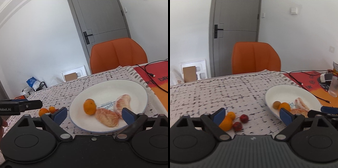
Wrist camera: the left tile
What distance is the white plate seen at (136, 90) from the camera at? ~9 inches
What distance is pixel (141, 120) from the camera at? ~3 inches
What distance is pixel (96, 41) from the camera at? ~61 inches
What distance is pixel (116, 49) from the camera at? ~29 inches
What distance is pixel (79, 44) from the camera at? ~64 inches
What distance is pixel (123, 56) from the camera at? ~29 inches
